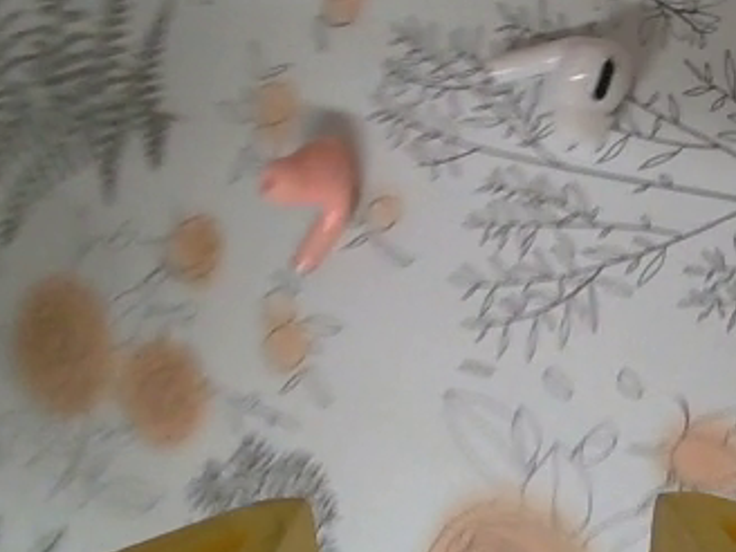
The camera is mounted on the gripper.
Input: Someone behind the camera has a finger on the coral earbud at (310,191). Should I tell them to slide it right or left to reach the white earbud at (575,68)?
Output: Right.
Input: In a copy of this image mirrored left-to-right, is the white earbud at (575,68) to the left or right of the coral earbud at (310,191)?
Output: Left.
